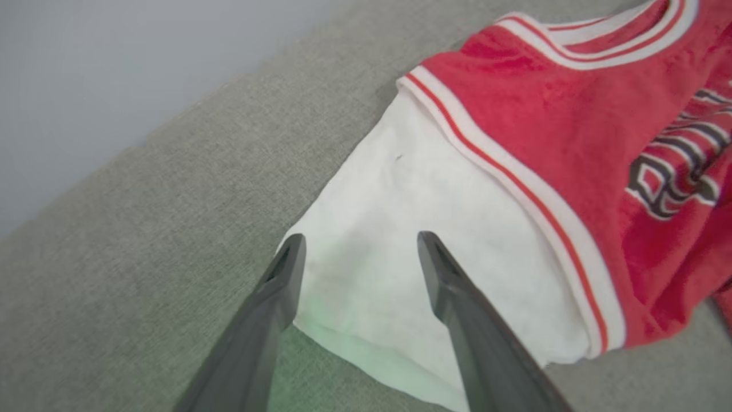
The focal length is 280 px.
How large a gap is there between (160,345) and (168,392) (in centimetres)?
1.9

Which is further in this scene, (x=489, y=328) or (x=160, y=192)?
(x=160, y=192)

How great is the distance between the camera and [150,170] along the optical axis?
148 mm

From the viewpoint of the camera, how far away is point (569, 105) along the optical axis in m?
0.165

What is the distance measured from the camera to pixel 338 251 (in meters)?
0.134

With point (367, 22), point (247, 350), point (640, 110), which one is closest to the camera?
point (247, 350)

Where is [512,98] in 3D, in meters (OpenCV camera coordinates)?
(0.089, -0.058, 0.168)

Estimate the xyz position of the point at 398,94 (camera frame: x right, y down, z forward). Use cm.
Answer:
(2.2, -6.3, 17.5)

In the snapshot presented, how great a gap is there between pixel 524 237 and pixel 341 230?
0.283 ft

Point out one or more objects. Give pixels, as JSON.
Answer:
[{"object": "white sleeve", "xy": [412, 240]}]

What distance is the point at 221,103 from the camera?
169mm

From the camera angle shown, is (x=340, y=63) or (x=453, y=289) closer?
(x=453, y=289)

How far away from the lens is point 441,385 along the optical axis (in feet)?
0.395

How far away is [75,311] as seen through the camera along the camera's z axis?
12.0 cm

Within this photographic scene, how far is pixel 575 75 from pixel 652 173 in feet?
0.244

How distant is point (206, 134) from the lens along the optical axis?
158mm

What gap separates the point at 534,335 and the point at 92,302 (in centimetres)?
19.4

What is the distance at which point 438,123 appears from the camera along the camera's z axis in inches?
6.37
